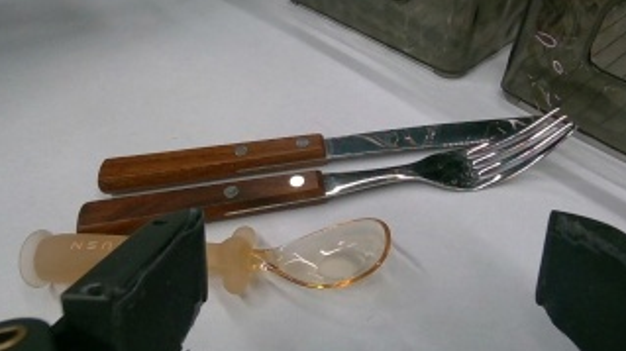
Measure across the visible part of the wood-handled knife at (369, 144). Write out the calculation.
Actual size ≈ 18.4 cm
Edge pixels: (99, 177), (518, 127)
Size in the image = sqrt((518 - 99)^2 + (177 - 127)^2) = 422 px
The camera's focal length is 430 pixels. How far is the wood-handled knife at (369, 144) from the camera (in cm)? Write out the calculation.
Distance from the camera = focal length * actual size / size in the image = 430 * 18.4 / 422 = 18.7 cm
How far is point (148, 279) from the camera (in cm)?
6.9
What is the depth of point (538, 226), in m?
0.162
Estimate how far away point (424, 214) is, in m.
0.168
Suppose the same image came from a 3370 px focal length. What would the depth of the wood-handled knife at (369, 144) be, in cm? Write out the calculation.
Distance from the camera = focal length * actual size / size in the image = 3370 * 18.4 / 422 = 146.9 cm
